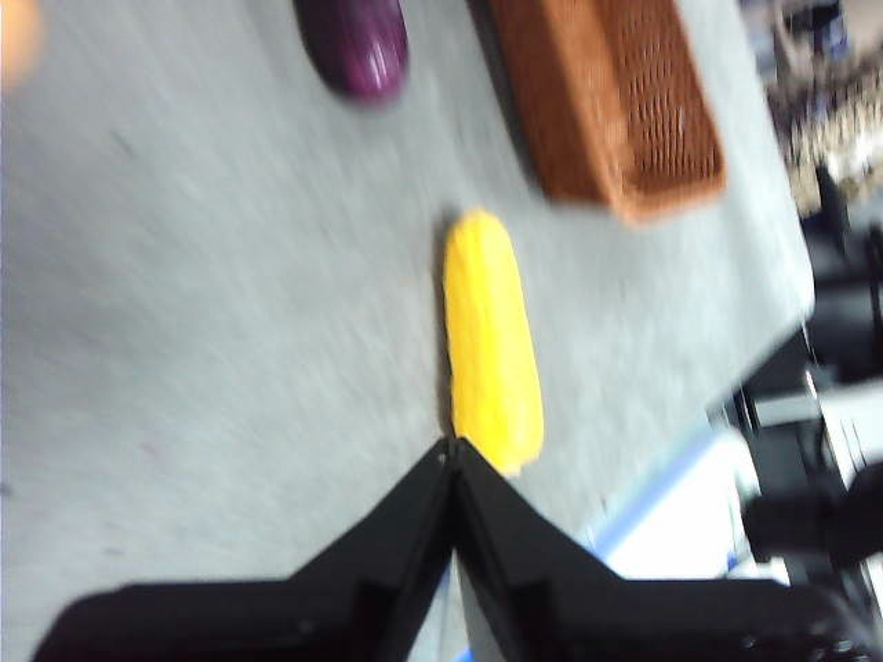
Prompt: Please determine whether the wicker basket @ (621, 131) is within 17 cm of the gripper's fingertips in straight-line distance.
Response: No.

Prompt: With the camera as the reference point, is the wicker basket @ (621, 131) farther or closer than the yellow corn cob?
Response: Farther.

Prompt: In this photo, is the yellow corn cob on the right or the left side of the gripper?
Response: Right.

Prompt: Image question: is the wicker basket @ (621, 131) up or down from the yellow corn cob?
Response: Up.

